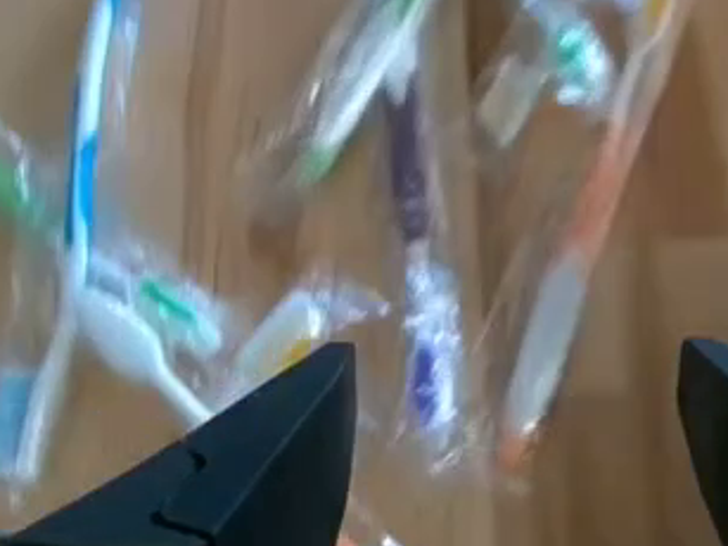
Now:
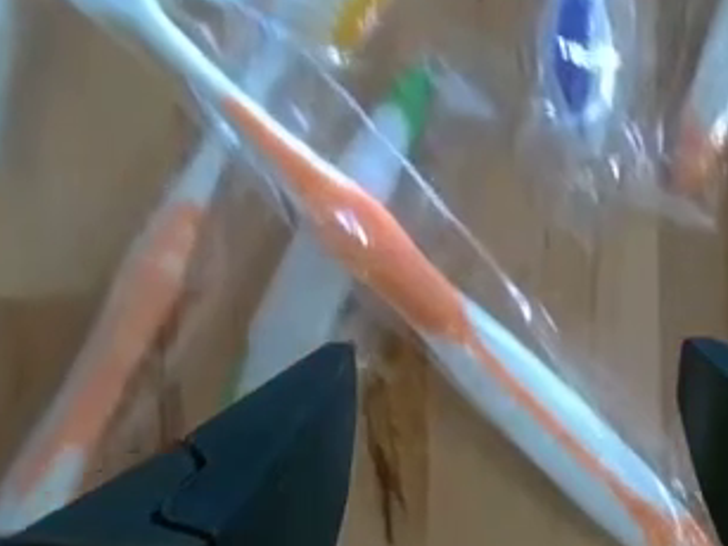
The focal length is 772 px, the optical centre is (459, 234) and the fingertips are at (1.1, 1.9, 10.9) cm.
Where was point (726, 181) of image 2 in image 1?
[534, 461]
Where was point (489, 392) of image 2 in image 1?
out of view
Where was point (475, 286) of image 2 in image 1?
[367, 543]
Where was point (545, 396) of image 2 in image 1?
out of view
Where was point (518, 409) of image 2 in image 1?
out of view
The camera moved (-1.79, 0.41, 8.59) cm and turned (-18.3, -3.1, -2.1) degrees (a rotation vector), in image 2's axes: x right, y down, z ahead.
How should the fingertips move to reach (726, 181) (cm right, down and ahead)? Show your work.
Match in image 1: (534, 461)
Lens distortion: small
Without the rotation = (534, 461) rotated by (18.3, 3.1, 2.1) degrees = (569, 212)
Disparity in x = 569 - 726 = -157 px
Pixels from centre = 569 - 459 = 110 px
Depth = (focal length · move right - pixels from centre · move ahead) / disparity = (772 · (-1.79) - 110 · 8.59) / (-157) = (-1381.88 - 944.9) / (-157) = -2326.78 / (-157) = 14.8 cm
Right of the camera = (x - centre x) · depth / focal length = (726 - 459) · 14.8 / 772 = 5.1 cm
Down from the camera = (y - centre y) · depth / focal length = (181 - 234) · 14.8 / 772 = -1.0 cm
Offset = (right, down, depth) - fingertips = (5.1, -1.0, 14.8) - (1.1, 1.9, 10.9) = (4.0, -2.9, 3.9) cm
If I closed now, would that point be between the fingertips? no
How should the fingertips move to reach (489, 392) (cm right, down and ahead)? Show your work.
Match in image 1: out of view, so can't triangulate
Depth by eye ≈ 13.5 cm
Right of the camera = (x - centre x) · depth / focal length = (489 - 459) · 13.5 / 772 = 0.5 cm
Down from the camera = (y - centre y) · depth / focal length = (392 - 234) · 13.5 / 772 = 2.8 cm
Offset = (right, down, depth) - fingertips = (0.5, 2.8, 13.5) - (1.1, 1.9, 10.9) = (-0.6, 0.9, 2.6) cm
If I closed now, would that point be between the fingertips? no
